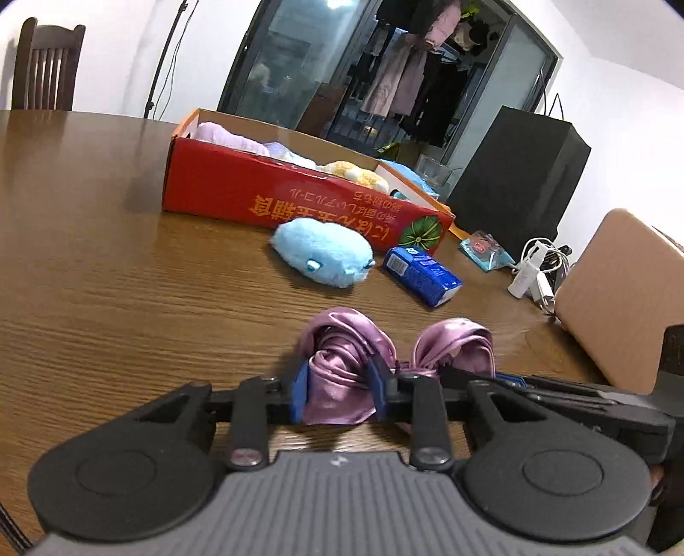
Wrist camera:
Q: A vertical partition drawn in the image halfway between the light blue plush and the teal packet seen at (485,252) splits the picture in two. Which part holds the light blue plush: left or right?
Options: left | right
A: left
Q: If a sonar at the camera pinged, whose echo would come back last, the blue tissue pack or the teal packet seen at (485,252)?
Options: the blue tissue pack | the teal packet
A: the teal packet
Q: If the image is rotated 180 degrees, which side of the purple satin bow does the teal packet seen at (485,252) end up on: left or right?
Options: right | left
A: left
Q: Considering only the purple satin bow and the blue tissue pack, is the blue tissue pack in the background or the foreground?
Options: the foreground | the background
A: the background
Q: A hand reaching in from which edge of the photo is less likely to knock the black bag seen at (513,180), left or right?
Options: right | left
A: left
